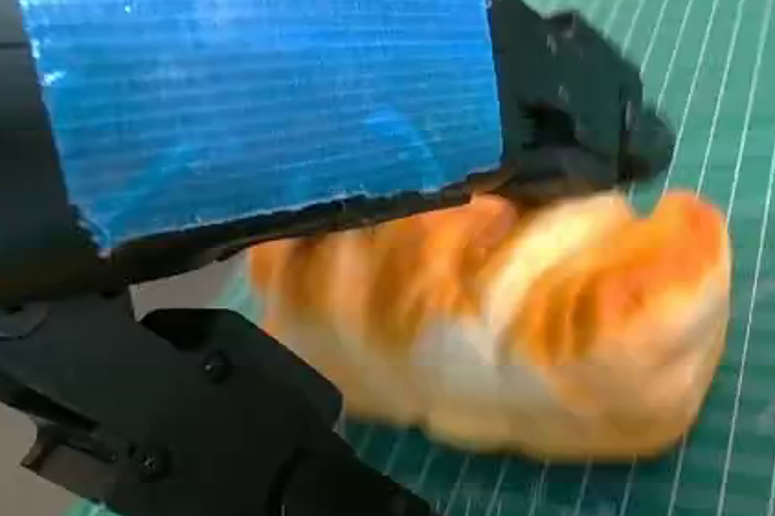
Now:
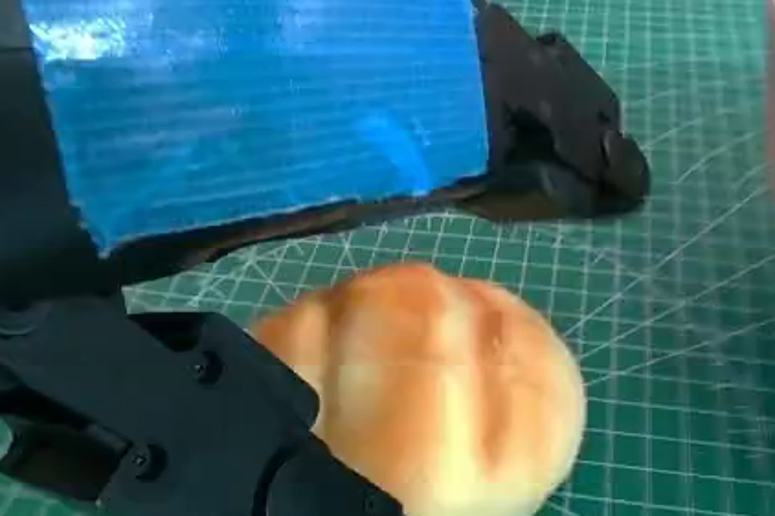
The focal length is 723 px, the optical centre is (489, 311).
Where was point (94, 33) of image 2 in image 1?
moved
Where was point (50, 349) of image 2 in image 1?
on the gripper
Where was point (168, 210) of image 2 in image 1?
on the gripper
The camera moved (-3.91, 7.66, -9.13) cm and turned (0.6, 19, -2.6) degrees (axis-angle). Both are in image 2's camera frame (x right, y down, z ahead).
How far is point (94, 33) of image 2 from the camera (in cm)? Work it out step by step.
Same point in image 1: it moved, so can't triangulate
Estimated depth ≈ 5.5 cm
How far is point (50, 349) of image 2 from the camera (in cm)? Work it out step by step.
Same point in image 1: it moves with the camera, so can't triangulate
Estimated depth ≈ 6.7 cm
